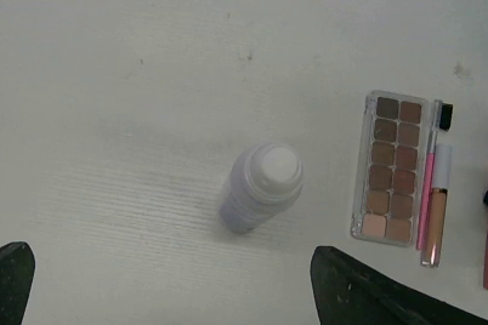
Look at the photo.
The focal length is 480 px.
Question: Which one is farther, camera-wise: the brown eyeshadow palette near (395, 130) or the white bottle near (262, 186)? Reply in plain English.
Answer: Of the brown eyeshadow palette near (395, 130) and the white bottle near (262, 186), the camera is farther from the brown eyeshadow palette.

Question: For a two-finger grasp, how wide is the brown eyeshadow palette near (395, 130)? No need to be exact. Reply in plain English.
Answer: The width of the brown eyeshadow palette near (395, 130) is 53 mm.

Question: Determine the length of the brown eyeshadow palette near (395, 130). No need to be exact. Reply in plain English.
Answer: In the real world, the longest dimension of the brown eyeshadow palette near (395, 130) is about 132 mm.

